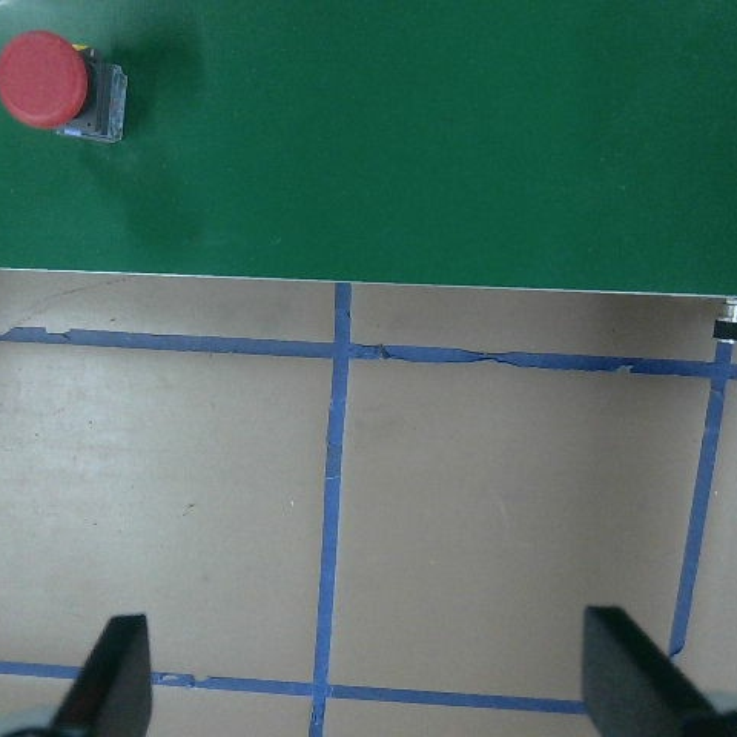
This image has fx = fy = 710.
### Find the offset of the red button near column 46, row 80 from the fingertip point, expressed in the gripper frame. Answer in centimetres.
Left 12.5 cm, up 16.4 cm and forward 16.5 cm

